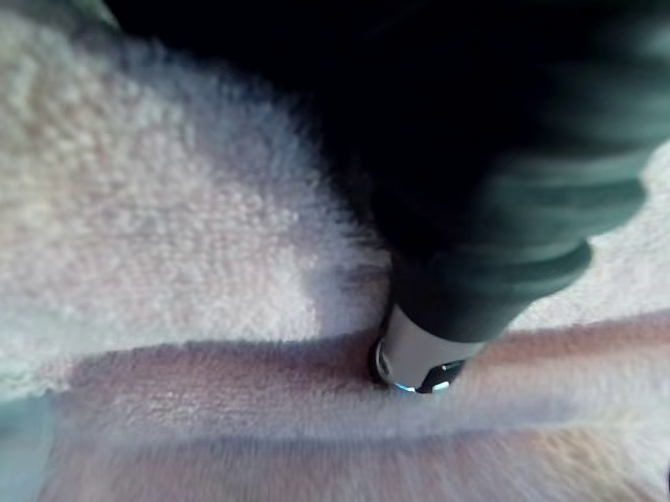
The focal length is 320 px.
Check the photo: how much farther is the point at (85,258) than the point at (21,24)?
My estimate is 1.2 inches.
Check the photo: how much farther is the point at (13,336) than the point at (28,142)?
My estimate is 1.0 inches.
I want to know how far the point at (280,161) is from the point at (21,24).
My estimate is 2.1 inches.
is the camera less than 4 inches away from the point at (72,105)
yes
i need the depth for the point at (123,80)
Approximately 2.6 inches.
